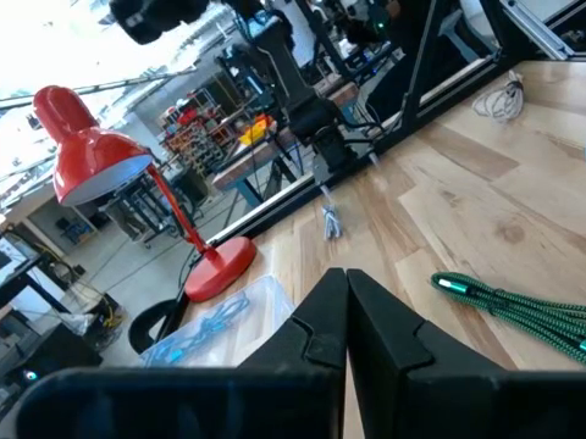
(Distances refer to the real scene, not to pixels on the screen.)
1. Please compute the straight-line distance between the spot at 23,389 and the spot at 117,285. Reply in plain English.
distance from the spot at 23,389 to the spot at 117,285 is roughly 2.09 m
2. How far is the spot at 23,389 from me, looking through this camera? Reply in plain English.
The spot at 23,389 lies at roughly 3.46 m from the camera.
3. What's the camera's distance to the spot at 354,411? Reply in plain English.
Seen from the camera, the spot at 354,411 lies at a depth of 0.30 m.
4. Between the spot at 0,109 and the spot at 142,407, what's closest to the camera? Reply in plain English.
The spot at 0,109 and the spot at 142,407 differ in depth, and the closer of them is the spot at 142,407.
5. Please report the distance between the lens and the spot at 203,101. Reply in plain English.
Looking through the camera, the spot at 203,101 is about 5.43 m away.
